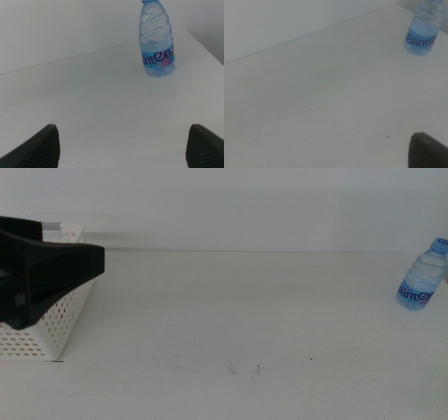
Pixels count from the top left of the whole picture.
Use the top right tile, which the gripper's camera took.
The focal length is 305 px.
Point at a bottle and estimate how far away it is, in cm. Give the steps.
Location: (425, 20)
Edge pixels: (414, 15), (441, 24)
Size in pixels = √((441 - 414)² + (24 - 15)²) = 28 px
True size ≈ 6.2 cm
Depth = focal length × true size / size in pixels = 305 × 6.2 / 28 = 67.5 cm
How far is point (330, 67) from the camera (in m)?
0.704
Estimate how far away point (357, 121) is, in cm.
59.0
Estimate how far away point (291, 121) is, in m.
0.587
